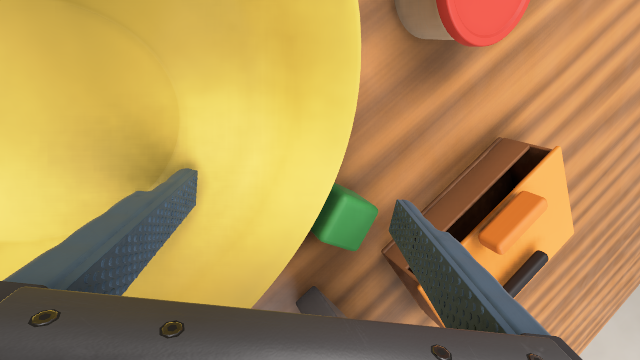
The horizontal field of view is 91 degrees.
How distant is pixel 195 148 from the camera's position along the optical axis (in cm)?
19.5

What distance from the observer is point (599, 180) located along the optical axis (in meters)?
0.497

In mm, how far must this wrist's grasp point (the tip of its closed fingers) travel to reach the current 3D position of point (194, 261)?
83

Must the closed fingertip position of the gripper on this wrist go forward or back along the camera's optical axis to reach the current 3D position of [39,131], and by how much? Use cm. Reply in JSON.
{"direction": "back", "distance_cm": 7.2}

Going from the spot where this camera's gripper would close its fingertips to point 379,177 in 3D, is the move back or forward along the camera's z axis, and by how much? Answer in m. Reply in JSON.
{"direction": "forward", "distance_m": 0.075}

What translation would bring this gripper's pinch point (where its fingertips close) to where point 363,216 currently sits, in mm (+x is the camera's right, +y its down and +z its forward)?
(47, 13, 27)

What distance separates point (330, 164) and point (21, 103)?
15.1cm

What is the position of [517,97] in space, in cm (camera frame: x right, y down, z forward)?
(20.8, -8.7, 33.4)

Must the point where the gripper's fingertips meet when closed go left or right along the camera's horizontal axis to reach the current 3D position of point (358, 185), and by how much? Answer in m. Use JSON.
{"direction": "right", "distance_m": 0.048}

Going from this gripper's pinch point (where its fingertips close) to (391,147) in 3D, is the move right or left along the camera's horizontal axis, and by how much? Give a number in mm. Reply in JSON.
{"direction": "right", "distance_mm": 77}

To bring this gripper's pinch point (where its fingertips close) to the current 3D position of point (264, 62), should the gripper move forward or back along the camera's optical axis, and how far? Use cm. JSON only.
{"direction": "back", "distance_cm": 2.7}

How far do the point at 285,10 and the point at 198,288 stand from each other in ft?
0.582

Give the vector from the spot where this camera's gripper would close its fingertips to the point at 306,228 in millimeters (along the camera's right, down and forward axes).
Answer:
(5, 19, 13)

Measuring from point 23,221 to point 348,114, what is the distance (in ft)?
0.560

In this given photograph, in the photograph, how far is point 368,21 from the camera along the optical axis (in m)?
0.227

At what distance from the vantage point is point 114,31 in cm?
13.7

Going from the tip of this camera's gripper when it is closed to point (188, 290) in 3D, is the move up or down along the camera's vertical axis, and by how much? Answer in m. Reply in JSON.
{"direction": "down", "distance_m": 0.059}

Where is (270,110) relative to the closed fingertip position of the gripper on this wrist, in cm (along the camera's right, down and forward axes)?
(-1.7, -5.9, -0.6)

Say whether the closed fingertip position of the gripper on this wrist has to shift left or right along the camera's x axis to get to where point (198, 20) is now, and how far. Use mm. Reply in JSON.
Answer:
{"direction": "left", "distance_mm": 44}

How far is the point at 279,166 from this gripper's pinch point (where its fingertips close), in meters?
0.030
